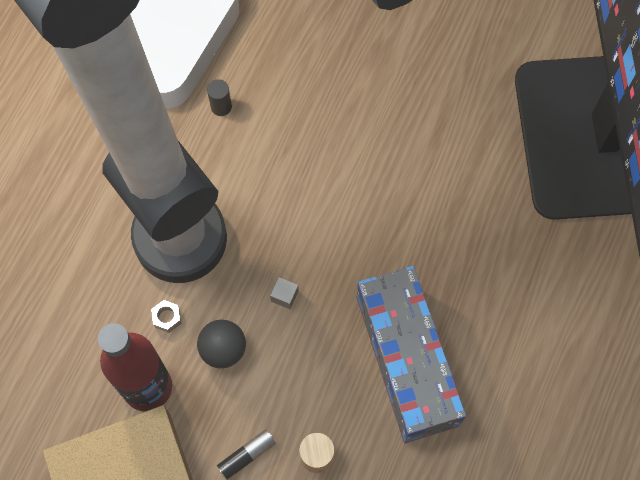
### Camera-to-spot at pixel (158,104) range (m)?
1.02

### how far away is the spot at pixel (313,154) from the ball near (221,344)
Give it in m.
0.29

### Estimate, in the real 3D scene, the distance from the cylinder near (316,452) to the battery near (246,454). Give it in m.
0.08

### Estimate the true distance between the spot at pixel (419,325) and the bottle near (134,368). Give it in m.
0.33

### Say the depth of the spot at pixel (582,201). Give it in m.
1.40

